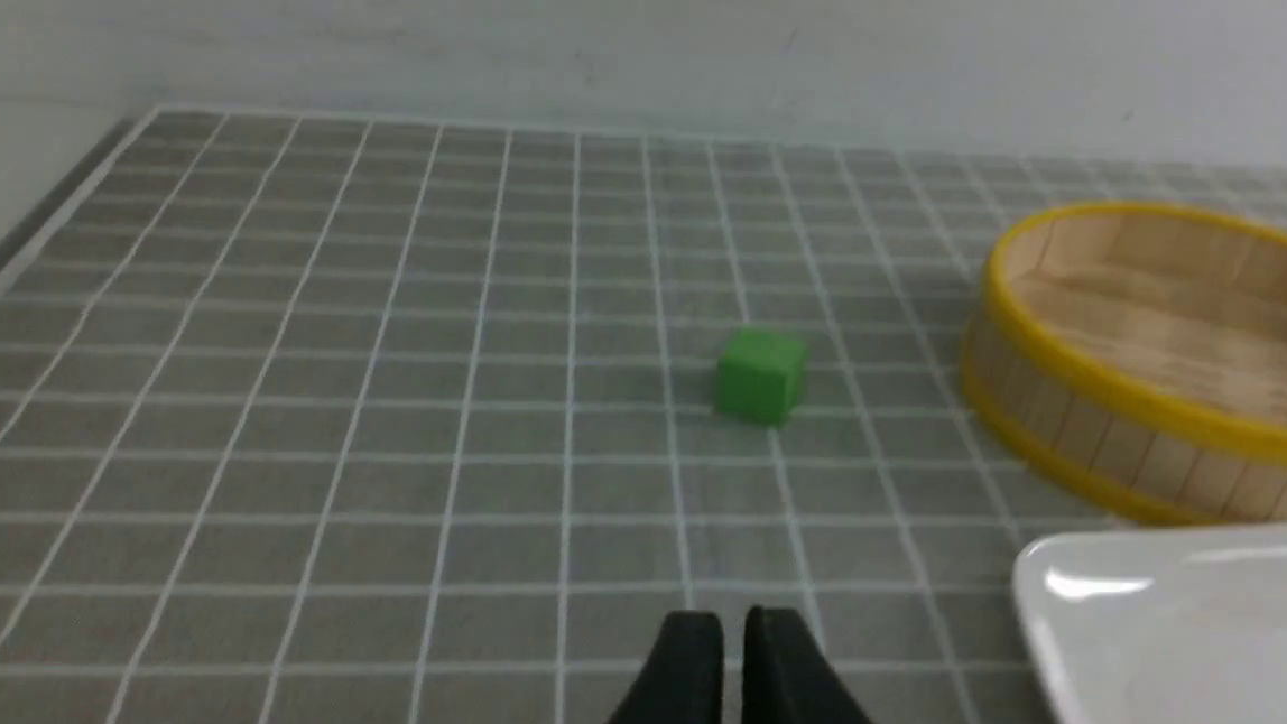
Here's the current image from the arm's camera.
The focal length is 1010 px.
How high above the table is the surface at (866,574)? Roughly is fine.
0.00 m.
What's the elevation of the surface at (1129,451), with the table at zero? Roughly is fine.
0.04 m.
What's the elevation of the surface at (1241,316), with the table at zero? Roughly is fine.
0.03 m.
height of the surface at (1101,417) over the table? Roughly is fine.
0.05 m.
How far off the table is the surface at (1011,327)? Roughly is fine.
0.06 m.
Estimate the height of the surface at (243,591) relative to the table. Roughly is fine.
0.00 m.
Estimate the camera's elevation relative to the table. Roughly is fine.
0.30 m.
